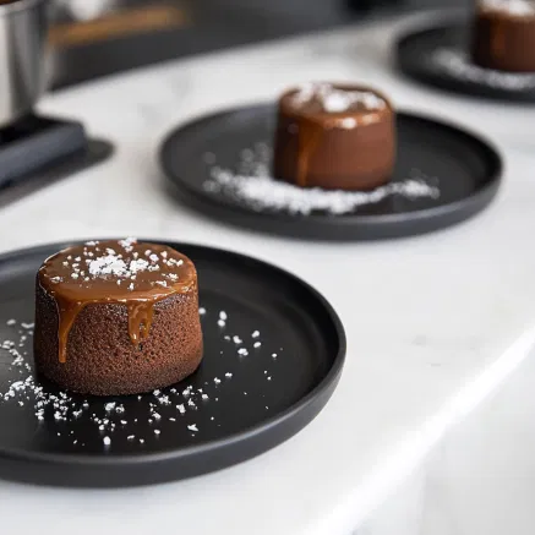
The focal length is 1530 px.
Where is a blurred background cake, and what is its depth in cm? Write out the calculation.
Pixel: (334, 137)
Endpoints: (276, 134), (394, 141)
Size in pixels = √((394 - 276)² + (141 - 134)²) = 118 px
Real size ≈ 7.0 cm
Depth = focal length · real size / size in pixels = 1530 · 7.0 / 118 = 90.8 cm
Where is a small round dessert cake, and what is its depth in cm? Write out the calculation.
Pixel: (116, 317)
Endpoints: (36, 325), (198, 311)
Size in pixels = √((198 - 36)² + (325 - 311)²) = 163 px
Real size ≈ 7.3 cm
Depth = focal length · real size / size in pixels = 1530 · 7.3 / 163 = 68.5 cm
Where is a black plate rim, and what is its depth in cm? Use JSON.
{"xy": [78, 457], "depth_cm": 61.6}
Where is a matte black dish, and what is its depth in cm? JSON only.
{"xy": [76, 442], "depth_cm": 64.6}
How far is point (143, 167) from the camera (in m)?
0.97
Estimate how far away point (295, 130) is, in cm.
89.9
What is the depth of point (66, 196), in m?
0.92
